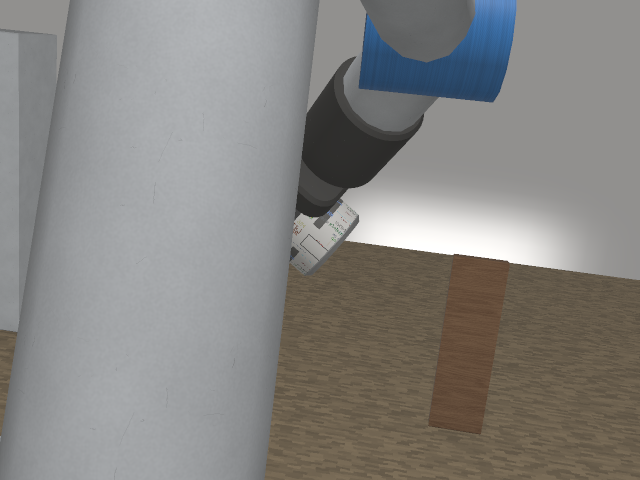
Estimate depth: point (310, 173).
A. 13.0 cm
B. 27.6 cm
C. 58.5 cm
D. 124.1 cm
C
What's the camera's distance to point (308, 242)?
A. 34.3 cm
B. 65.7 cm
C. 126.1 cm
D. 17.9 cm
B
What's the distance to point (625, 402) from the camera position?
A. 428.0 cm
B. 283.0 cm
B
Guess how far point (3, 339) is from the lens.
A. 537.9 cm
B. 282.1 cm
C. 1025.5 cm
B
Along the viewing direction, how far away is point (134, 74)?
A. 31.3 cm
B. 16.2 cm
B
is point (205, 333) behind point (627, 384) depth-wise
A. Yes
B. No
B
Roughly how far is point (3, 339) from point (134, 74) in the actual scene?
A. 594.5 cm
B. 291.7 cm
B
